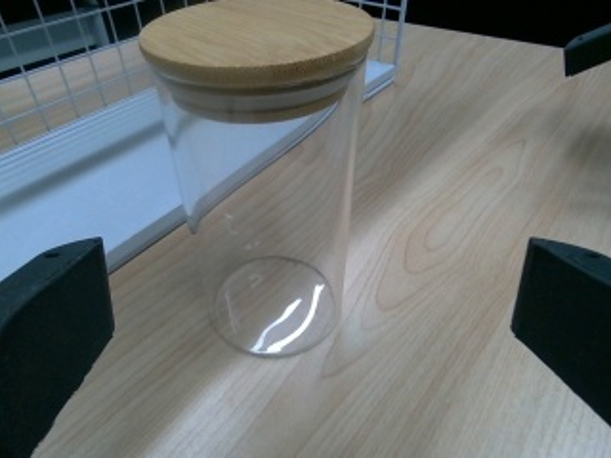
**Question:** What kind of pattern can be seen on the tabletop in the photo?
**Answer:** The tabletop has a pale wood-grain pattern with curved, looping lines.

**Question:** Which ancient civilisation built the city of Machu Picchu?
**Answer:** Machu Picchu was built by the Inca civilisation.

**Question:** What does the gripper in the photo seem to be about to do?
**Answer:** It seems to be reaching toward the clear container, perhaps to grasp it.

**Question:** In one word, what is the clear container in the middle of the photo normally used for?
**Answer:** Storage

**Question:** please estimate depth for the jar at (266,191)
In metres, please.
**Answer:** 0.124

